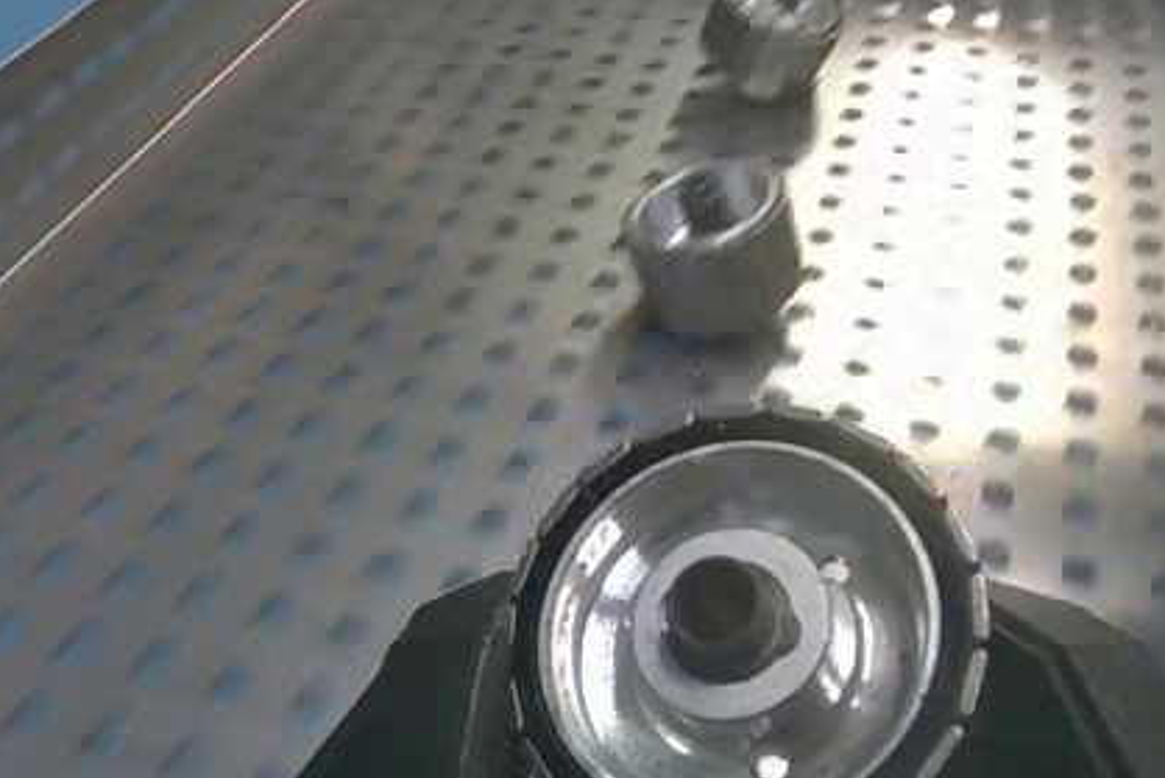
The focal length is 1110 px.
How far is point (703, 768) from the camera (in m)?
0.09
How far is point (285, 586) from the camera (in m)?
0.20
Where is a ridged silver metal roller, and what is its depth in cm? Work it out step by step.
Position in the image: (742, 656)
Opposite edges: (518, 581), (968, 718)
Size in pixels = sqrt((968 - 518)**2 + (718 - 581)**2) = 470 px
Actual size ~ 3.9 cm
Distance = focal length * actual size / size in pixels = 1110 * 3.9 / 470 = 9.2 cm
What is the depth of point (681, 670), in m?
0.09
